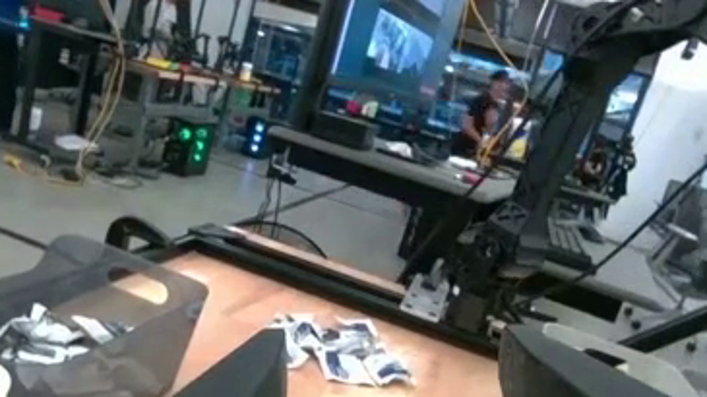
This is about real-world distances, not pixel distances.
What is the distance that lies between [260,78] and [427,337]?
4.766 m

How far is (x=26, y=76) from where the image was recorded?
13.233ft

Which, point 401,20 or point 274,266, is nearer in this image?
point 274,266

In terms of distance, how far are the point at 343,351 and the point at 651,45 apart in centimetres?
43.8

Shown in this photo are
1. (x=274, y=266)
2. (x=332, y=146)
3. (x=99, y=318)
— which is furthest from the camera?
(x=332, y=146)

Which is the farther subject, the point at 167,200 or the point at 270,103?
the point at 270,103

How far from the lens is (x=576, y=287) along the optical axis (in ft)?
3.472

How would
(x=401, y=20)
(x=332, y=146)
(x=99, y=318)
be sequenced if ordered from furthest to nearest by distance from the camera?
(x=401, y=20)
(x=332, y=146)
(x=99, y=318)

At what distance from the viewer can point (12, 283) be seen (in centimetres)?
44.6

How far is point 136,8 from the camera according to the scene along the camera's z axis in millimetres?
4705

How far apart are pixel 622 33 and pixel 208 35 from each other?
481.6 centimetres

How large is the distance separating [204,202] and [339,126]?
11.423 feet

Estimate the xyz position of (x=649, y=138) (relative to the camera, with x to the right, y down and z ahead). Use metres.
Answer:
(2.068, -0.414, 4.479)

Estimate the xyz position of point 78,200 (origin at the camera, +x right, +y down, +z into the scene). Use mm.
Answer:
(-1658, 13, 3722)

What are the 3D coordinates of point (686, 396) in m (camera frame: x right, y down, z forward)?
(0.306, 0.182, 0.572)

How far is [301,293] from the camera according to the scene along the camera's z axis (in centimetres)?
77.5

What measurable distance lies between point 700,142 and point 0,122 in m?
4.857

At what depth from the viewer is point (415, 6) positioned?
141.6 centimetres

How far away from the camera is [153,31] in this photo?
4.737 metres

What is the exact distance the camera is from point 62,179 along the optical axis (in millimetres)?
4062

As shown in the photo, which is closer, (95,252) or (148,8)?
(95,252)

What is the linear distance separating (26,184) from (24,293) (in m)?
3.722

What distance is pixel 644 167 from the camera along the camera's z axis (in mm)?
4494
